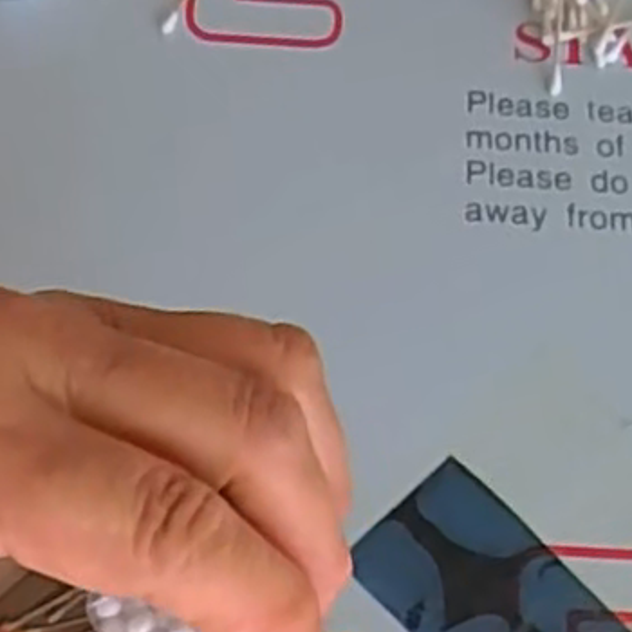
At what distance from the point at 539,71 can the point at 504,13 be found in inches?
1.40

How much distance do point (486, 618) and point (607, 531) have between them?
5.7cm

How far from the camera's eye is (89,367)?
0.606ft

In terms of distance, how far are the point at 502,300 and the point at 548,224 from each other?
43mm

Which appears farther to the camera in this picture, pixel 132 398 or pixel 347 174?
pixel 347 174

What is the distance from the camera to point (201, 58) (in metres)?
0.52

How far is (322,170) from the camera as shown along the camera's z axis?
491mm

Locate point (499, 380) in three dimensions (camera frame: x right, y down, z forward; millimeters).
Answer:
(71, 25, 438)

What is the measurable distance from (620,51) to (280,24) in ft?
0.50

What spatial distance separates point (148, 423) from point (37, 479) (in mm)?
23

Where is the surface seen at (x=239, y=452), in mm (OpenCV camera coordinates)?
(-12, 22, 183)

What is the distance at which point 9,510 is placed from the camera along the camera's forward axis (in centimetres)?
16.6

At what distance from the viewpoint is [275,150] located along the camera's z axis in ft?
1.65

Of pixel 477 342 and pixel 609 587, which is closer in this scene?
pixel 609 587

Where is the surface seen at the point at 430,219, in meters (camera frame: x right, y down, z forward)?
(0.048, -0.040, 0.472)

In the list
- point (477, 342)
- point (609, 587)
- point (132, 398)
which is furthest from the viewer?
point (477, 342)

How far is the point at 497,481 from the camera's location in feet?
1.38

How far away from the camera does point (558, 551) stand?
40.8cm

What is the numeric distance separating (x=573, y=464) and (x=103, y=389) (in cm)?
27.6

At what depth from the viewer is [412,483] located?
42.0 cm

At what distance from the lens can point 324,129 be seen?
49.7 cm

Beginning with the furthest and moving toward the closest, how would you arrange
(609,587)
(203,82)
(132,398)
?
(203,82) → (609,587) → (132,398)

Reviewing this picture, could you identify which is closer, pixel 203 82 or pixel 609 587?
pixel 609 587
